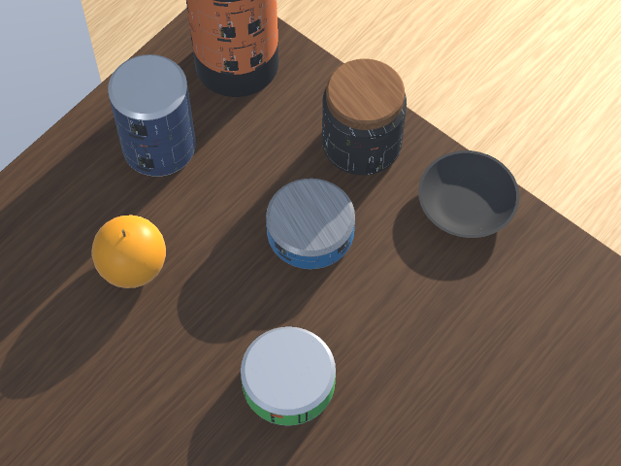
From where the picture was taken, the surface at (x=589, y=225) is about 85 in away.
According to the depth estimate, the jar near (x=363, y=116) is 46 in from the camera.
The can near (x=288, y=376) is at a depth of 44 in.
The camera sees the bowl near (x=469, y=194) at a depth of 49 in.
